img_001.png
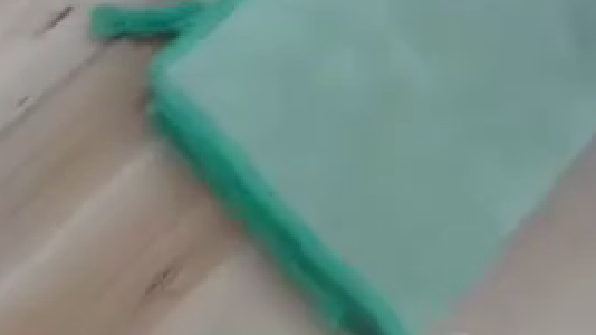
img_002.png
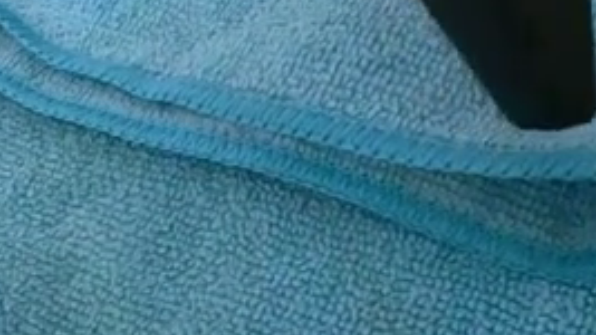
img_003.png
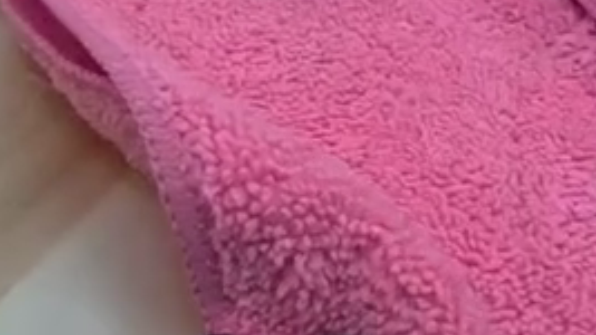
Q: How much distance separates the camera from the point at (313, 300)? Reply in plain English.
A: 4.2 in or so.
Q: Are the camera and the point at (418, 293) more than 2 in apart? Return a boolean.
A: true
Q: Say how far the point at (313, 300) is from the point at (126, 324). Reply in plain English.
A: Close to 1.1 in.
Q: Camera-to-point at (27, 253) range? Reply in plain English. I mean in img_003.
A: It's about 4.2 in away.
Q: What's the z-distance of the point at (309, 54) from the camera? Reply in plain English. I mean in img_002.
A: Somewhere near 5.8 in.
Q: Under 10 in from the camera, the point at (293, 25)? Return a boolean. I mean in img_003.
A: true
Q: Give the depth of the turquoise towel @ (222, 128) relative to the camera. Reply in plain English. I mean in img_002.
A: Its depth is about 5.5 in.
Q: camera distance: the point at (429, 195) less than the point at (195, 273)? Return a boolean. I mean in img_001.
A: false
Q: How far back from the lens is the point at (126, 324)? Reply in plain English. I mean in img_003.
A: Depth: 4.1 in.
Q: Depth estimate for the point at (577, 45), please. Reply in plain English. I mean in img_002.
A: Somewhere near 2.7 in.
